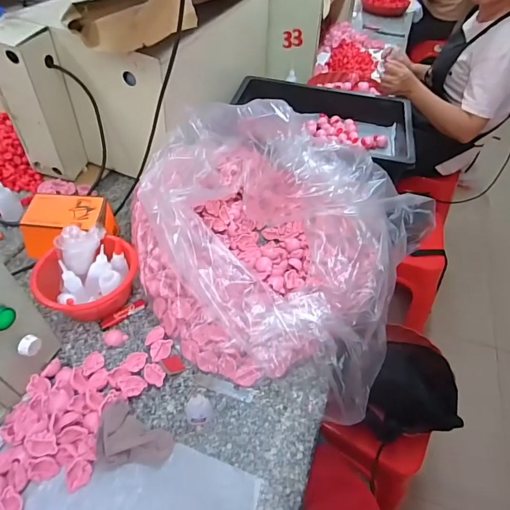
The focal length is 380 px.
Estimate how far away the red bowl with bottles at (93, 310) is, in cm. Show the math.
Edges: (29, 277), (135, 277)
True size ≈ 16.9 cm
Size in pixels = 135 - 29 = 106 px
Depth = focal length × true size / size in pixels = 380 × 16.9 / 106 = 60.6 cm
